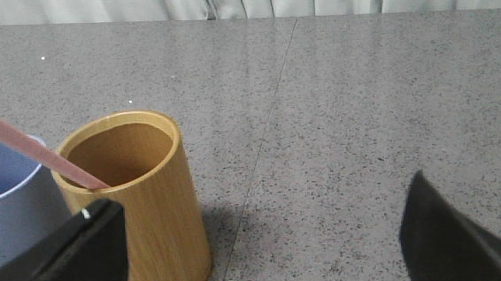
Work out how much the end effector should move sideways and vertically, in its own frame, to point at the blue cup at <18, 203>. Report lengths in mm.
Go 164 millimetres left and 97 millimetres down.
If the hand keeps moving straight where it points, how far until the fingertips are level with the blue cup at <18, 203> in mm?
160 millimetres.
